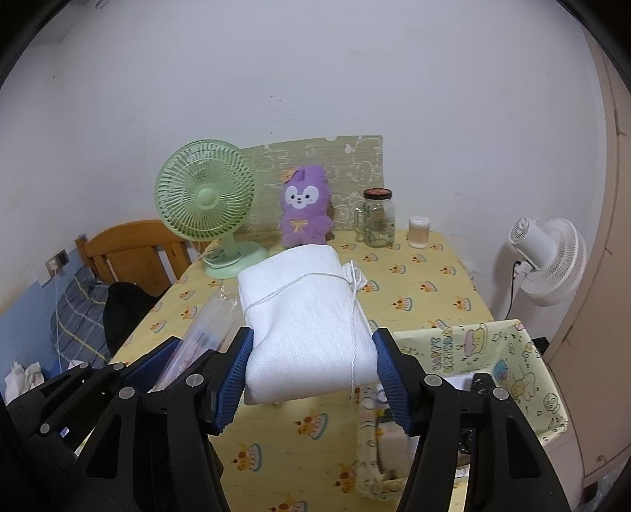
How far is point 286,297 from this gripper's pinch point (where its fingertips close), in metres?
0.028

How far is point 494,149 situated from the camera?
1.687 feet

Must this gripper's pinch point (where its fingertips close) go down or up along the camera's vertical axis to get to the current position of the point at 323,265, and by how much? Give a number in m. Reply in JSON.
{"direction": "up", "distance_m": 0.040}

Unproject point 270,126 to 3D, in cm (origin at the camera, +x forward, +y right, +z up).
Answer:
(58.8, -12.1, 40.7)

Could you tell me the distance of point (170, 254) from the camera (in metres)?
0.825

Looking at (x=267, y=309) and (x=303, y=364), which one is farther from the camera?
(x=267, y=309)

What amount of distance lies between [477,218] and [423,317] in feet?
1.618

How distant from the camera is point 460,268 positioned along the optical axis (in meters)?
0.483

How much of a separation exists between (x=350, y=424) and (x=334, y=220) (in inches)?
22.83

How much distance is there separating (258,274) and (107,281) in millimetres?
1380

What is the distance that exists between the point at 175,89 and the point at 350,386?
2.927ft

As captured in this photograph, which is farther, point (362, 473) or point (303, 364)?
point (362, 473)

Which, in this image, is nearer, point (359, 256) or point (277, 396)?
point (277, 396)

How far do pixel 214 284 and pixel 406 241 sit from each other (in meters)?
0.510

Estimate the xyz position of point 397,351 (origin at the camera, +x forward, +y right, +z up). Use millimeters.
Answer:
(96, 36, -34)

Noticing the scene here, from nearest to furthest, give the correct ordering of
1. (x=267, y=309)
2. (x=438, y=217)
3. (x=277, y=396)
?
(x=277, y=396)
(x=267, y=309)
(x=438, y=217)

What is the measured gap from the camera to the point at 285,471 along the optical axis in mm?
198

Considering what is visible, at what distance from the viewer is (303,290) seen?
12.7 cm

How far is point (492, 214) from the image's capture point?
61.9cm

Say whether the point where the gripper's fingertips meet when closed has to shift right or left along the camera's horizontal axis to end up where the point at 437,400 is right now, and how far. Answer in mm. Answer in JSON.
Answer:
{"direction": "right", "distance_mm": 40}

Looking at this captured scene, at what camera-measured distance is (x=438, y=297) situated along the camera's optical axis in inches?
16.31

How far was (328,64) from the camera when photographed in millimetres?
473

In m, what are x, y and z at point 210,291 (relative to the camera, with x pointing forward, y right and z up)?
(0.525, -0.237, -0.046)

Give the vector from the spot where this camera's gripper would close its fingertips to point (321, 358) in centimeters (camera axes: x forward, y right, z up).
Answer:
(-2.7, 0.2, -0.2)

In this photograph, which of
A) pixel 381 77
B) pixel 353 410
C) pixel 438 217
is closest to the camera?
pixel 353 410

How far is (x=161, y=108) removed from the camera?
55.5cm

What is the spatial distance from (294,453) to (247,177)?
18.92 inches
